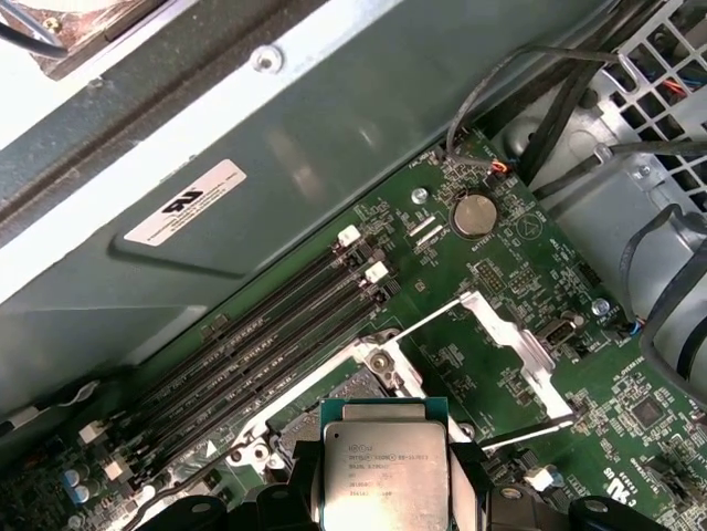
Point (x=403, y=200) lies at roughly 21cm from the camera.
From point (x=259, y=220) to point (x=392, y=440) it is 9cm.
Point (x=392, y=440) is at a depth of 15cm.
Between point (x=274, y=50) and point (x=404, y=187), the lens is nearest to point (x=274, y=50).
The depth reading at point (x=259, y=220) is 15cm.
